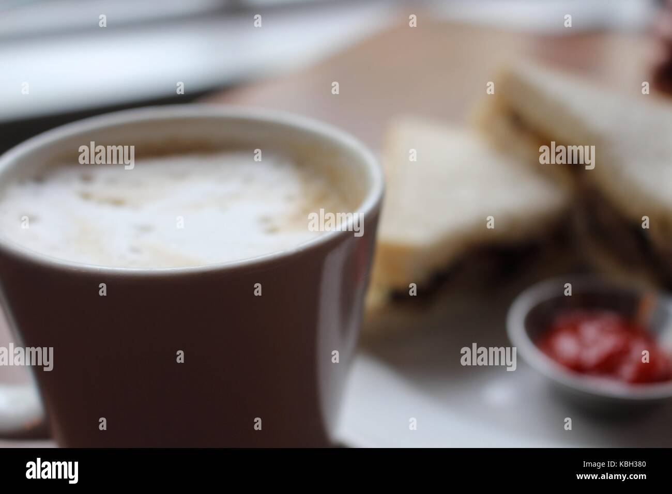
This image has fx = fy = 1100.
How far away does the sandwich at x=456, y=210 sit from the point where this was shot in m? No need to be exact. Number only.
0.46
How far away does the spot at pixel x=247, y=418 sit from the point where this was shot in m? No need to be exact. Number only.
0.30
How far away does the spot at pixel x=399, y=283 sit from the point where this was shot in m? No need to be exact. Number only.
0.44
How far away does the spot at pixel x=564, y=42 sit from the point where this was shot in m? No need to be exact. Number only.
0.66
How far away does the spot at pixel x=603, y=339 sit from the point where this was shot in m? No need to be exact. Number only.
0.40
